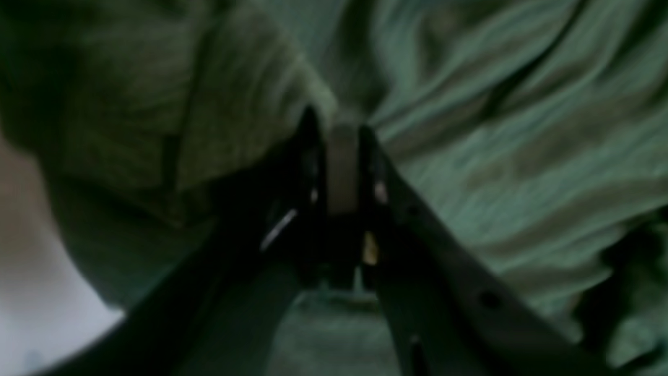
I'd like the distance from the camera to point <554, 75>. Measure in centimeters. ~14.4 cm
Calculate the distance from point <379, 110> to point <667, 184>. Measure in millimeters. ~151 mm
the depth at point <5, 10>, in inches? ~3.6 in
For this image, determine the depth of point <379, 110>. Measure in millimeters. ~124 mm
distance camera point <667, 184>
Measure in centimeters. ~17.8 cm
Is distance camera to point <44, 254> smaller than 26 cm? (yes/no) yes
